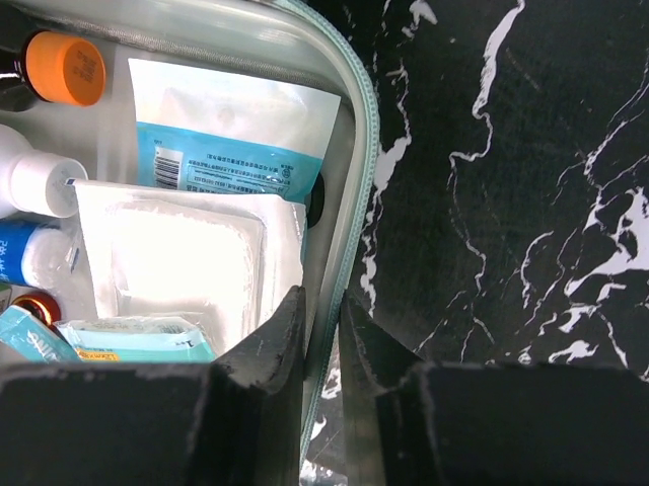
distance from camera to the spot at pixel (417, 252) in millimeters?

202 mm

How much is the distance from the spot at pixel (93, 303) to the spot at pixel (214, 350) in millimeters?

92 mm

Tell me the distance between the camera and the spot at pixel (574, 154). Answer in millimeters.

184 mm

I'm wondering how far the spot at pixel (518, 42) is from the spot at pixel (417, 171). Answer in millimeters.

72 mm

